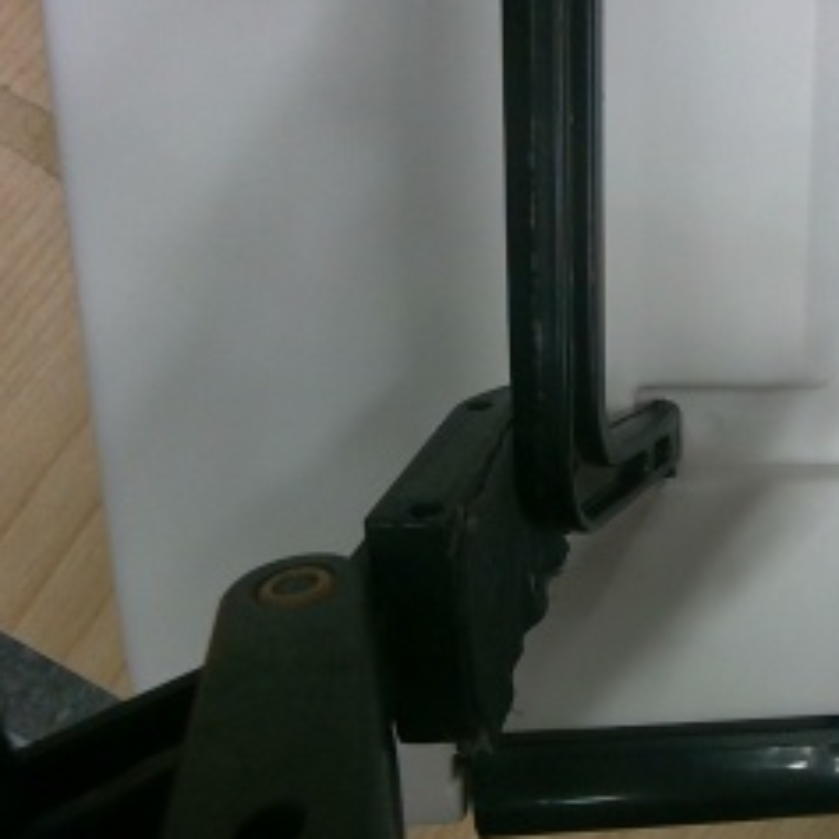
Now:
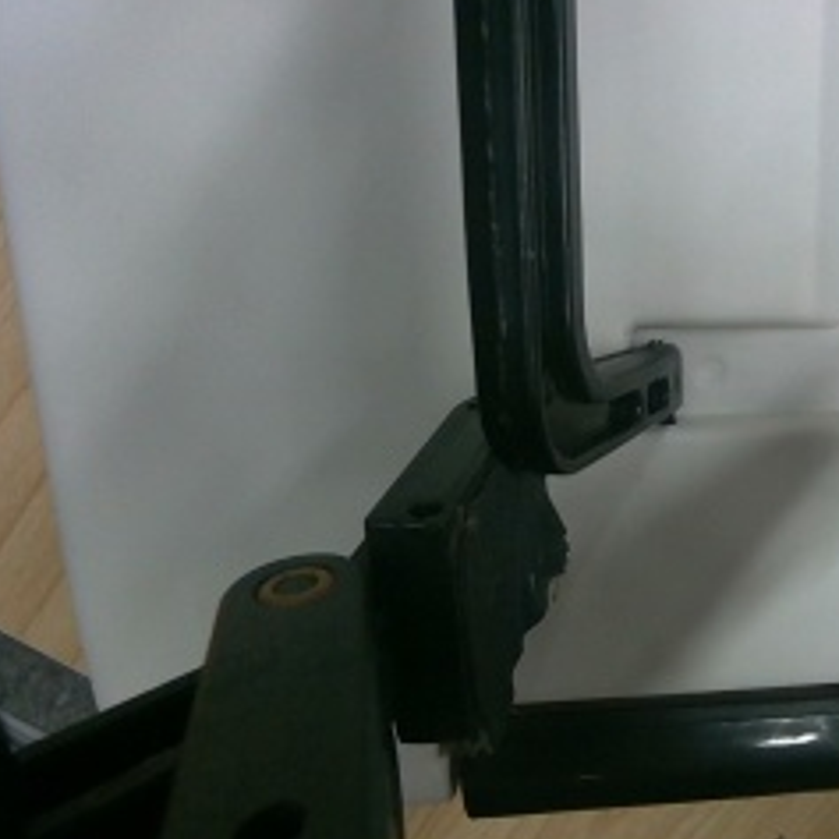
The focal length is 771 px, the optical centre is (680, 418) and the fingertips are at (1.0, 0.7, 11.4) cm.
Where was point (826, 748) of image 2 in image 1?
[812, 775]
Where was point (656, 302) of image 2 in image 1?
[660, 364]
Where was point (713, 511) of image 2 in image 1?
[711, 552]
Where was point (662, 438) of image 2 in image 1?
[664, 488]
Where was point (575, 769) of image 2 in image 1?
[577, 792]
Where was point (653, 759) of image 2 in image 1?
[650, 783]
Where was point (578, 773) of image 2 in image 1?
[580, 795]
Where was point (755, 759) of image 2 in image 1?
[746, 784]
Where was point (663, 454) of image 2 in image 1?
[666, 502]
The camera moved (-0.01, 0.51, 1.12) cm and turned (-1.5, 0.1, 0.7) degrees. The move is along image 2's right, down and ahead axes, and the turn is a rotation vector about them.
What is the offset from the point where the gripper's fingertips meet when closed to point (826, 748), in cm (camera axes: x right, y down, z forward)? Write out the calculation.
In image 1: (812, 775)
Lens distortion: small
Without the rotation = (812, 775) rotated by (1.5, -0.1, -0.7) degrees = (813, 749)
Shift in x = 813 - 826 = -13 px
Pixels from centre = 813 - 680 = 133 px
Depth = (focal length * move right - pixels from centre * move ahead) / shift = (771 * (-0.01) - 133 * 1.12) / (-13) = (-7.71 - 148.96) / (-13) = -156.67 / (-13) = 12.1 cm
Right of the camera = (x - centre x) * depth / focal length = (826 - 680) * 12.1 / 771 = 2.3 cm
Down from the camera = (y - centre y) * depth / focal length = (748 - 418) * 12.1 / 771 = 5.2 cm
From the fingertips = (right, down, depth) - fingertips = (2.3, 5.2, 12.1) - (1.0, 0.7, 11.4) = (1.3, 4.5, 0.7) cm
Would closing now pinch that exact spot? no
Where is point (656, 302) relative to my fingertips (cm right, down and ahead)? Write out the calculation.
In image 1: (660, 364)
Lens distortion: small
Without the rotation = (660, 364) rotated by (1.5, -0.1, -0.7) degrees = (658, 344)
Shift in y = 344 - 302 = 42 px
Pixels from centre = 344 - 418 = -74 px
Depth = (focal length * move down - pixels from centre * move ahead) / shift = (771 * 0.51 - (-74) * 1.12) / 42 = (393.21 - (-82.88)) / 42 = 476.09 / 42 = 11.3 cm
Right of the camera = (x - centre x) * depth / focal length = (656 - 680) * 11.3 / 771 = -0.4 cm
Down from the camera = (y - centre y) * depth / focal length = (302 - 418) * 11.3 / 771 = -1.7 cm
From the fingertips = (right, down, depth) - fingertips = (-0.4, -1.7, 11.3) - (1.0, 0.7, 11.4) = (-1.4, -2.4, -0.1) cm
Would closing now pinch that exact spot? no
